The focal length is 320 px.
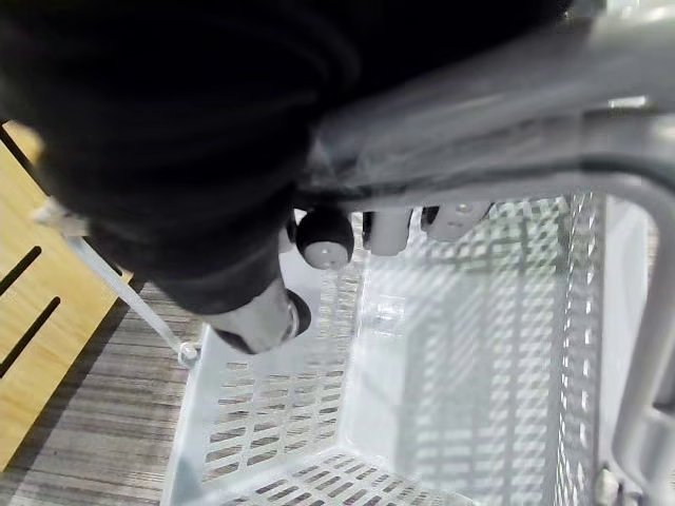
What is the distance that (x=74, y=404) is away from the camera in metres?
0.625

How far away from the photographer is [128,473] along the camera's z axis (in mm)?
562

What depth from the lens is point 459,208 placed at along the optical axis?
0.089m

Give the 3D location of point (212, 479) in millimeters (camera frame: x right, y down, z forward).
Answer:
(-76, 140, 209)

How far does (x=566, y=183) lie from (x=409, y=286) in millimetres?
312

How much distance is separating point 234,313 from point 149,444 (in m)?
0.670

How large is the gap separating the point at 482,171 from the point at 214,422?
21.5 centimetres

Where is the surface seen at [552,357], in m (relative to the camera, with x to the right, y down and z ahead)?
(0.213, 0.088, 0.303)

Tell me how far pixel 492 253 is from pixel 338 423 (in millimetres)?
244

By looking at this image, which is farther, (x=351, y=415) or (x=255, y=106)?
(x=351, y=415)

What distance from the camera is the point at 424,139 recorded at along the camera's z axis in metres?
0.063

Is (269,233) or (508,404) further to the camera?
(508,404)

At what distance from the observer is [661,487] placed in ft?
0.289

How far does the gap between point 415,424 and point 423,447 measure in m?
0.022

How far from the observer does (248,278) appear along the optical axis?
0.079 metres

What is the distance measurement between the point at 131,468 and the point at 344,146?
28.55 inches

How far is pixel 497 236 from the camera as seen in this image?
0.348m

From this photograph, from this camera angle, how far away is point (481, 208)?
0.089 meters

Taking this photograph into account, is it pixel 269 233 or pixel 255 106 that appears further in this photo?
pixel 269 233

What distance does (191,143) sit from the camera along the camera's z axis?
0.052 meters

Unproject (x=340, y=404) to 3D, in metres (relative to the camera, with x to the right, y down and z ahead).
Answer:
(0.012, 0.143, 0.328)

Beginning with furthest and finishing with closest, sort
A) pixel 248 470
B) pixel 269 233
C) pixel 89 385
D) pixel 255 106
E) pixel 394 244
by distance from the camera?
pixel 89 385 → pixel 248 470 → pixel 394 244 → pixel 269 233 → pixel 255 106

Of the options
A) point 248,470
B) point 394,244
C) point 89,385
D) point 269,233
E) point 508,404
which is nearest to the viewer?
point 269,233
